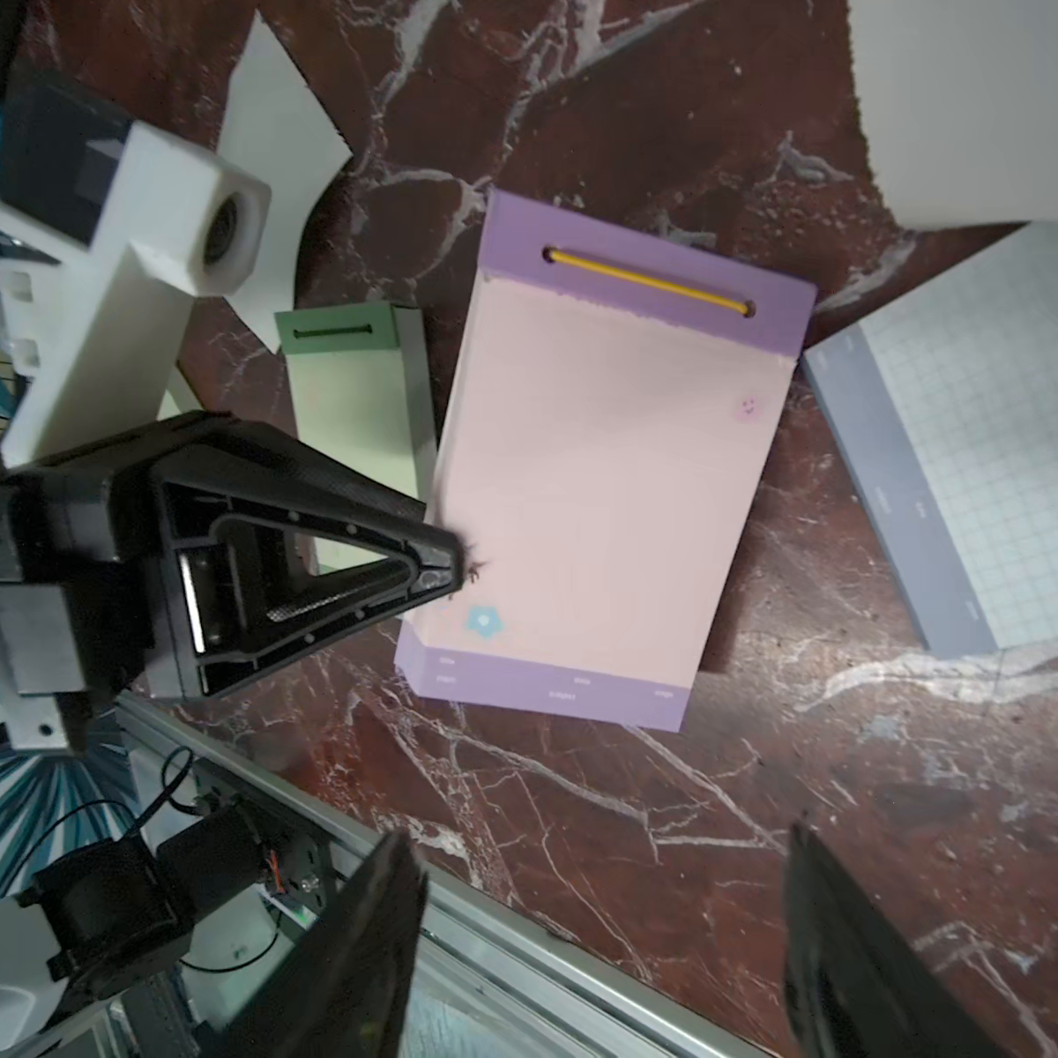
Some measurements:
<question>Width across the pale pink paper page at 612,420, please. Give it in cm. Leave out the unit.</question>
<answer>9.7</answer>
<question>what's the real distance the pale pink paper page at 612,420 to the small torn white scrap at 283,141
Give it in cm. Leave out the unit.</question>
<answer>24.2</answer>
